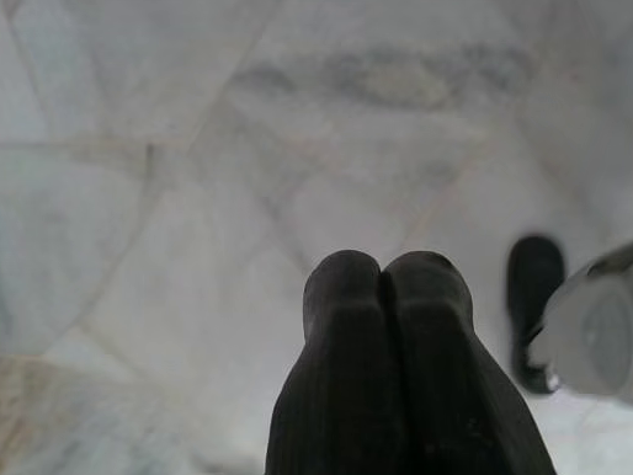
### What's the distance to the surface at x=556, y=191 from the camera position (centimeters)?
59.5 centimeters

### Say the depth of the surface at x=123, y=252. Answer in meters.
0.714 meters

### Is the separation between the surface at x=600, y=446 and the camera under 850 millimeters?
yes

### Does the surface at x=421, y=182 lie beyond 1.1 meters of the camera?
no

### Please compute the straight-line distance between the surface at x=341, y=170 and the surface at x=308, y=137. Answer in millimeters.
61 millimeters

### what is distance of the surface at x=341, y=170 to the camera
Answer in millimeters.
649 millimeters

